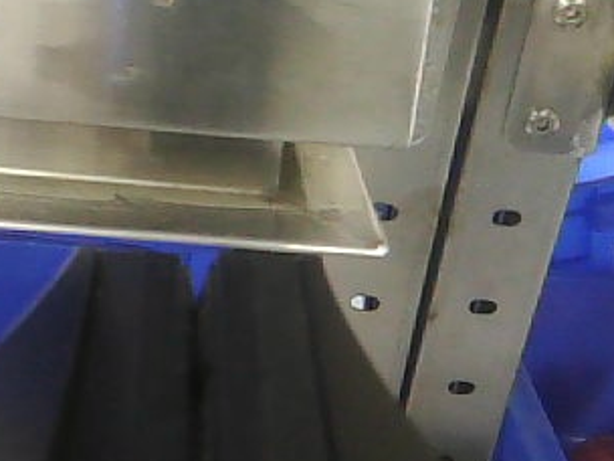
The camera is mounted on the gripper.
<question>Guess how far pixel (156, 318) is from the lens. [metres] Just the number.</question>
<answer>0.101</answer>
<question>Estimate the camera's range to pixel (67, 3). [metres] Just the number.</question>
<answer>0.233</answer>
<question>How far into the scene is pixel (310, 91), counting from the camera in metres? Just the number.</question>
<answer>0.253</answer>
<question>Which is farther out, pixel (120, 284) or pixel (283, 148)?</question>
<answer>pixel (283, 148)</answer>
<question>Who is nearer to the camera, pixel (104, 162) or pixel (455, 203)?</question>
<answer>pixel (104, 162)</answer>
